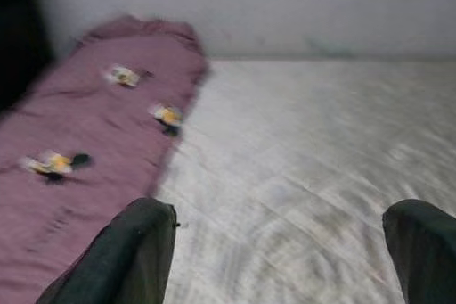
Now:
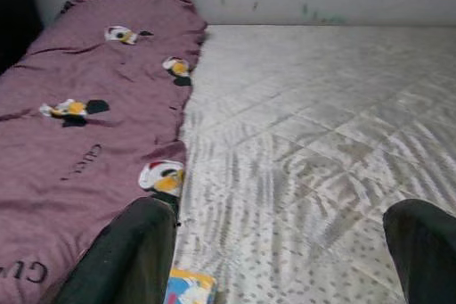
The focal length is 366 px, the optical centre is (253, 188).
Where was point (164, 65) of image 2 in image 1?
[155, 114]
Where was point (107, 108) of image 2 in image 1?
[91, 164]
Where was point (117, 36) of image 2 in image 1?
[119, 77]
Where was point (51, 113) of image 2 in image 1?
[36, 169]
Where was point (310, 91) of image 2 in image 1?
[300, 143]
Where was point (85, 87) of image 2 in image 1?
[76, 138]
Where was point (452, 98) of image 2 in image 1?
[453, 154]
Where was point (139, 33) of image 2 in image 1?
[140, 74]
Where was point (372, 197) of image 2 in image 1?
[339, 283]
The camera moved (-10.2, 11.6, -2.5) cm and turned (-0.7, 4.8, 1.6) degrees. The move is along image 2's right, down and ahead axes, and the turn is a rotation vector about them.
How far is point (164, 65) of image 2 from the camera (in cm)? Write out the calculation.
In image 1: (155, 114)
Lens distortion: small
Without the rotation = (155, 114) rotated by (0.7, -4.8, -1.6) degrees = (119, 111)
Disparity in y = 111 − 65 = 46 px
Pixels from centre = 111 − 188 = -77 px
Depth = (focal length × move down − pixels from centre × move ahead) / disparity = (366 × 11.6 − (-77) × (-2.5)) / 46 = (4245.6 − 192.5) / 46 = 4053.1 / 46 = 88.1 cm
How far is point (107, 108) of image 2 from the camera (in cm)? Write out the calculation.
In image 1: (91, 164)
Lens distortion: small
Without the rotation = (91, 164) rotated by (0.7, -4.8, -1.6) degrees = (52, 164)
Disparity in y = 164 − 108 = 56 px
Pixels from centre = 164 − 188 = -24 px
Depth = (focal length × move down − pixels from centre × move ahead) / disparity = (366 × 11.6 − (-24) × (-2.5)) / 56 = (4245.6 − 60) / 56 = 4185.6 / 56 = 74.7 cm
